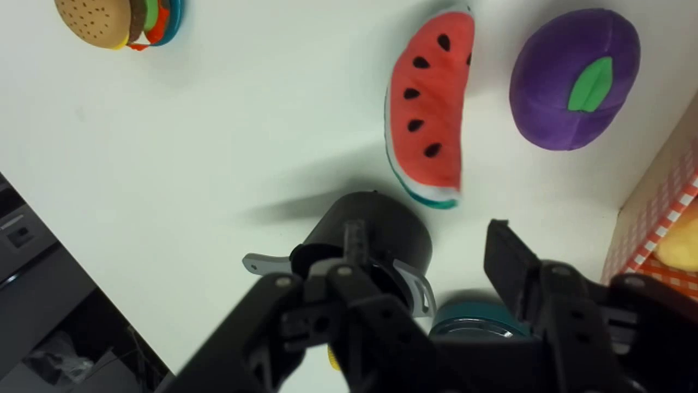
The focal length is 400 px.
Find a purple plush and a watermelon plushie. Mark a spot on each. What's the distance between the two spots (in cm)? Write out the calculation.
Purple plush: at (578, 61), depth ≈ 21.2 cm
Watermelon plushie: at (432, 66), depth ≈ 22.7 cm
Offset across the image ≈ 7.4 cm
Depth offset = 22.7 - 21.2 = 1.5 cm
Distance = √(offset across the image² + depth offset²) = √(7.4² + 1.5²) = 7.6 cm
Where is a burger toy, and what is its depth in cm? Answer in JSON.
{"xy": [112, 23], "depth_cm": 30.8}
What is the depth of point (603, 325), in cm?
9.2
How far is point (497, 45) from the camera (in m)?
0.277
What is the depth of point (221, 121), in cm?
40.0
